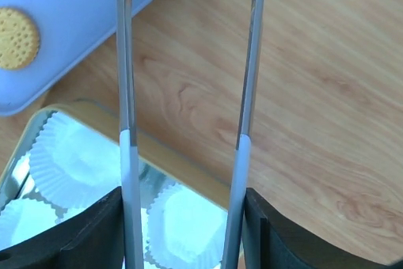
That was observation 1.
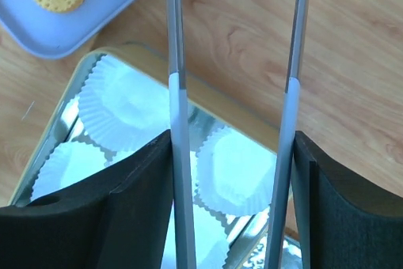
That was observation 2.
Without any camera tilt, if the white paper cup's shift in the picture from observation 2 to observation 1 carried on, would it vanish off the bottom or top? bottom
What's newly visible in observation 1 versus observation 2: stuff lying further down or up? up
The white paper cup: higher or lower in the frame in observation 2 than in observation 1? higher
